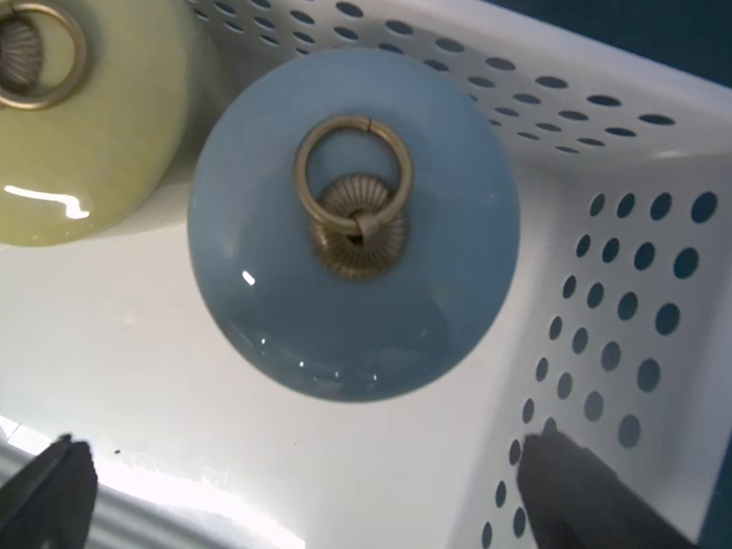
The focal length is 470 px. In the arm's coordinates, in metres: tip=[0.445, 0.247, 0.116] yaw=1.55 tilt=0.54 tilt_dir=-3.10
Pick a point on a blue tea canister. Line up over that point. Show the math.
Blue tea canister: at (354, 224)
Where the gripper would land: (310, 358)
Offset right in the picture ~ 0.010 m
Offset up in the picture ~ 0.048 m
Picture right, in the arm's axes = (cos(yaw), sin(yaw)) = (cos(1.55), sin(1.55)) = (0.021, 1.000)
Picture up, in the arm's axes = (-sin(yaw), cos(yaw)) = (-1.000, 0.021)
Move = offset right * picture right + offset up * picture up = 0.010 * (0.021, 1.000) + 0.048 * (-1.000, 0.021) = (-0.048, 0.011) m
Target = tip + move = (0.445, 0.247) + (-0.048, 0.011) = (0.397, 0.258) m
Length of the move = sqrt((-0.048)**2 + 0.011**2) = 0.049 m
Already lined up (within 0.02 m)? 0.049 >= 0.02, so no
